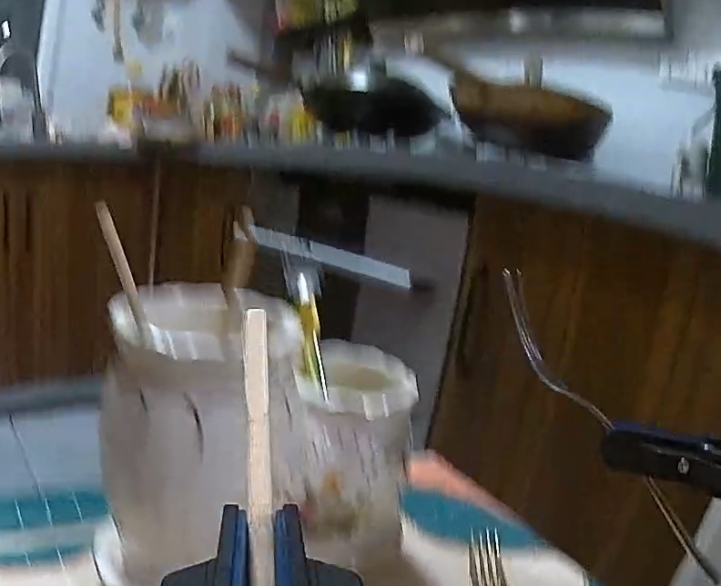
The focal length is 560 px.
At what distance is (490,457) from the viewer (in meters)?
0.736

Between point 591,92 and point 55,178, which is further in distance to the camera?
point 55,178

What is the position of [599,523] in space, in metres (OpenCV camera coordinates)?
(0.306, 0.264, 0.605)

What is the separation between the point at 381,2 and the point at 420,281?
105.6 cm

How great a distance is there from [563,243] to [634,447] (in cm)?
47.9

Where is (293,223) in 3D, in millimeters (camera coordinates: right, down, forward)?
(-125, -133, 1065)

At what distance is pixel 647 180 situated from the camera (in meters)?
1.085

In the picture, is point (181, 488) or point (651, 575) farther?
point (651, 575)

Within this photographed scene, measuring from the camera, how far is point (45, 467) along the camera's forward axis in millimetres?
1161

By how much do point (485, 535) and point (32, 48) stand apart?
2198 millimetres

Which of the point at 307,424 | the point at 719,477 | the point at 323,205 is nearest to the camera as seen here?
the point at 719,477

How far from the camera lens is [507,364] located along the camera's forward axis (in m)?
0.723

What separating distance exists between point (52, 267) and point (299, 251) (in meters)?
0.809

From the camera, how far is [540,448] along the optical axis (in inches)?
26.69

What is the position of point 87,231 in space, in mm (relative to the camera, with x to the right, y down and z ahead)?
(-740, -192, 1418)

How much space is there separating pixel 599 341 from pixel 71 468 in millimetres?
1202

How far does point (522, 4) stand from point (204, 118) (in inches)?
44.88

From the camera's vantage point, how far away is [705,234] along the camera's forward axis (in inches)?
20.02

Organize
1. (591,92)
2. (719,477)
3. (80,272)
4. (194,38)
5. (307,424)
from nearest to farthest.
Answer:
(719,477), (307,424), (591,92), (80,272), (194,38)

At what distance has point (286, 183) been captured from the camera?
1.081 meters

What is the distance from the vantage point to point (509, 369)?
72.1cm

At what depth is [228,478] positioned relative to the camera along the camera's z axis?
21.4 cm

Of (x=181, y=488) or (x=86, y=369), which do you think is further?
(x=86, y=369)
